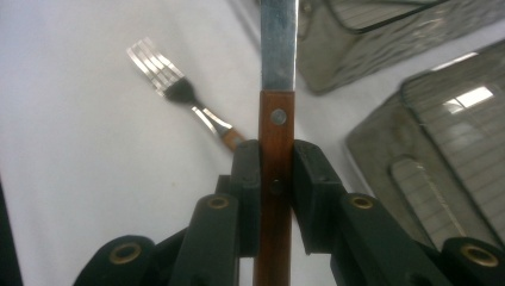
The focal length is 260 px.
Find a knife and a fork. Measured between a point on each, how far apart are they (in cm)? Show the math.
Knife: at (278, 147), depth ≈ 8.8 cm
Fork: at (173, 85), depth ≈ 21.5 cm
Difference in the image plane ≈ 8.9 cm
Depth difference = 21.5 - 8.8 = 12.7 cm
Total distance = √(difference in the image plane² + depth difference²) = √(8.9² + 12.7²) = 15.5 cm
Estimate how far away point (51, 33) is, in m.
0.23
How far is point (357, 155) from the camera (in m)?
0.20
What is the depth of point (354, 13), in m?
0.25
